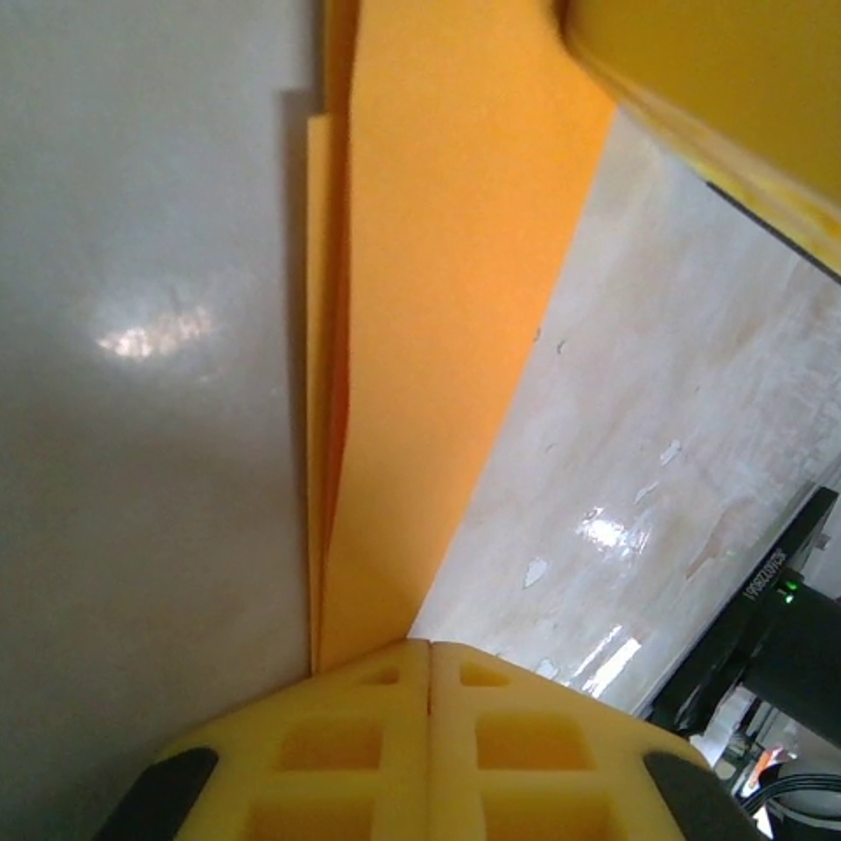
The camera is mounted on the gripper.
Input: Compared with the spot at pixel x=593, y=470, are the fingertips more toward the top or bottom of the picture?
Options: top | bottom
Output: bottom
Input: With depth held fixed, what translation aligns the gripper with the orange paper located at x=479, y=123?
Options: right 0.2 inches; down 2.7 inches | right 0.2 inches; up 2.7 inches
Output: right 0.2 inches; up 2.7 inches
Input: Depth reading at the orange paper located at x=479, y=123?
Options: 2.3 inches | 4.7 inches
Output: 2.3 inches
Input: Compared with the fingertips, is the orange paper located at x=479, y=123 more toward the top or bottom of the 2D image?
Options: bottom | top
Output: top
